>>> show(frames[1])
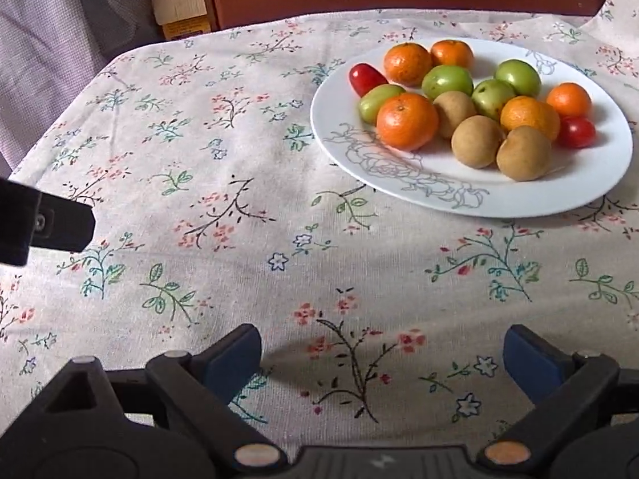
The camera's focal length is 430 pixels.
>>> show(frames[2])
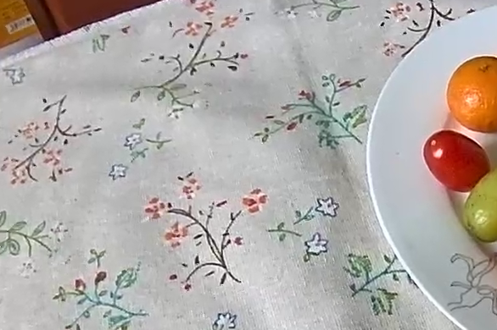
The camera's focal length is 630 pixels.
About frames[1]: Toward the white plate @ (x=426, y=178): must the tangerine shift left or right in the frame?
left
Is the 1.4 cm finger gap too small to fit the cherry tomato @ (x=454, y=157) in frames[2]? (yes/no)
Yes
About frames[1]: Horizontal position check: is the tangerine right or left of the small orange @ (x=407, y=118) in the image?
right
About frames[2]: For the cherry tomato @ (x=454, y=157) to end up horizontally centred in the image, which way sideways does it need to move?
left
